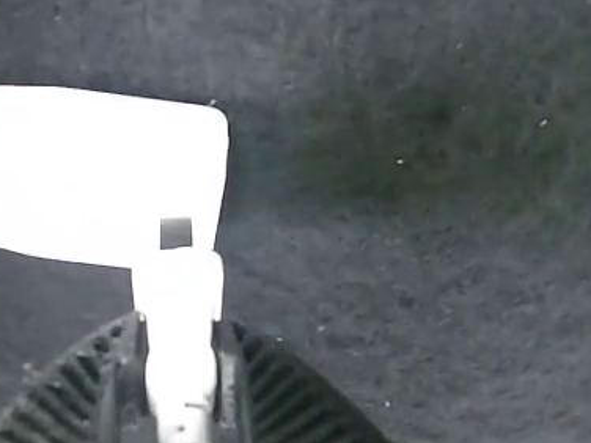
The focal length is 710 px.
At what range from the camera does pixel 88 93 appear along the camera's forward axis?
132mm

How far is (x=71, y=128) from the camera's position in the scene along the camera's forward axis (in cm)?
12.7

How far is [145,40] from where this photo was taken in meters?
0.128

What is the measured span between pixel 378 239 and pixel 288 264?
0.021m

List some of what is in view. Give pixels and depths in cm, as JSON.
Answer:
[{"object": "white two-prong plug", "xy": [178, 393], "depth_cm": 12.1}, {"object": "white socket block", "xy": [79, 173], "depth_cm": 12.4}]

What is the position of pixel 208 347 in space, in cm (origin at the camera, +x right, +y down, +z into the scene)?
(-1.5, 2.2, 12.3)

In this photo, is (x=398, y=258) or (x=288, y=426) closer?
(x=288, y=426)

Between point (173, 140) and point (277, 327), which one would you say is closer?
point (173, 140)

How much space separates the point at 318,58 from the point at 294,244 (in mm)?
44

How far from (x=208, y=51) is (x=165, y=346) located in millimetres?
54

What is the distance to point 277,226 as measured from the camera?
155mm

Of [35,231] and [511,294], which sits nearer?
[35,231]

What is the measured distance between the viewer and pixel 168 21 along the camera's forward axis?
12.6 centimetres

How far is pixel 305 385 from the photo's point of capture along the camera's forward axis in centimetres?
11.1

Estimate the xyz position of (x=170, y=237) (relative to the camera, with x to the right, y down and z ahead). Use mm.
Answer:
(-22, 3, 126)

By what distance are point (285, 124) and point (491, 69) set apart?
3.8cm

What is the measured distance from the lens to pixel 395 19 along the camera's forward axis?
12.8 cm

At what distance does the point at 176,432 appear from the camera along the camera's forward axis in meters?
0.120
